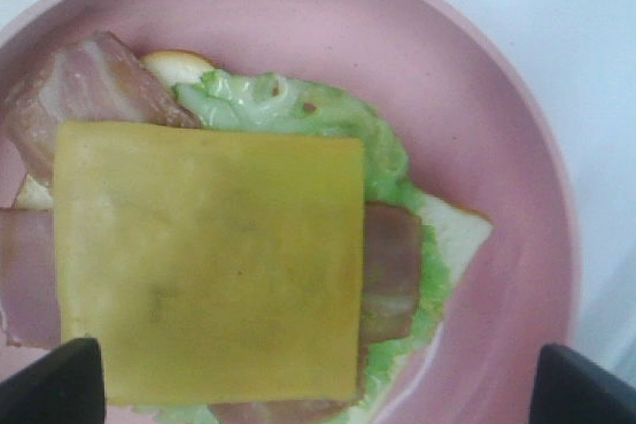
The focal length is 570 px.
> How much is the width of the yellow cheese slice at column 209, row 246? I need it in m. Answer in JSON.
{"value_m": 0.084}
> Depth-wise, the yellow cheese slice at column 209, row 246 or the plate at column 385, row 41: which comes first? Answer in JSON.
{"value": "yellow cheese slice"}
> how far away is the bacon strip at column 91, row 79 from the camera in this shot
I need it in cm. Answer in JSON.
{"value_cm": 15.8}
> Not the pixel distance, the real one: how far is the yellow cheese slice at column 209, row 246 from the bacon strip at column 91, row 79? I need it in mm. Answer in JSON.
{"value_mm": 56}
